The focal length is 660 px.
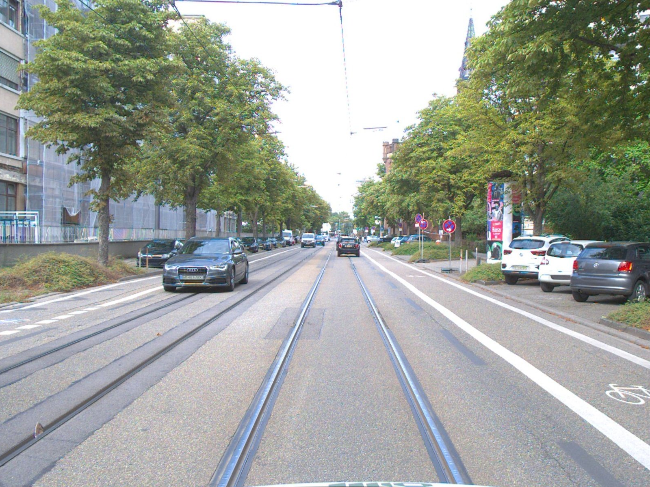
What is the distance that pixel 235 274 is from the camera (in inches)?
718

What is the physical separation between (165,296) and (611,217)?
21222 millimetres

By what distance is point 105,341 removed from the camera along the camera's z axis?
949 cm

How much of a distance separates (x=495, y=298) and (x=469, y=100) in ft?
40.4

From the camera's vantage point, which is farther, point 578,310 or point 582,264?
point 582,264

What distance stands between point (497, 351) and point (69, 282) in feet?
46.8

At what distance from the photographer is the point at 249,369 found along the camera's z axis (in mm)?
7475

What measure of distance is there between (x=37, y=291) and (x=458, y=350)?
13.2m

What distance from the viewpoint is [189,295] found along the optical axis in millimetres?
16876

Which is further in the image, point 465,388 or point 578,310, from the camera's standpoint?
point 578,310

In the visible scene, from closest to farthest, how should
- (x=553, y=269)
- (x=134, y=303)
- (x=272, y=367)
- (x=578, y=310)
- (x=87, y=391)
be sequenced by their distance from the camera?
1. (x=87, y=391)
2. (x=272, y=367)
3. (x=578, y=310)
4. (x=134, y=303)
5. (x=553, y=269)

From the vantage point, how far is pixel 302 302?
1502cm

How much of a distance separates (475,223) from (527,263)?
124 ft

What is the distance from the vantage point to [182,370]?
739 cm

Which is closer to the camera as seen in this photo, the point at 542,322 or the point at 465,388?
the point at 465,388

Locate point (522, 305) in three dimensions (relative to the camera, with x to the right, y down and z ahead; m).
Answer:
(4.74, 1.42, 15.61)

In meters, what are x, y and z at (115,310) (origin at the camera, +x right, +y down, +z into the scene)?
(-4.37, 1.33, 13.84)

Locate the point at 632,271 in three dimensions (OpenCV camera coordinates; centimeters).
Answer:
(712, 63, 1496)

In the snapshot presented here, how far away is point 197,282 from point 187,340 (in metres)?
8.48

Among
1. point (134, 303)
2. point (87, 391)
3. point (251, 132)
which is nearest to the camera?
point (87, 391)

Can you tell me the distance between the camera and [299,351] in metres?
8.70

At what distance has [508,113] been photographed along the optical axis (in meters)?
27.1

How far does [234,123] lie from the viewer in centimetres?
3451
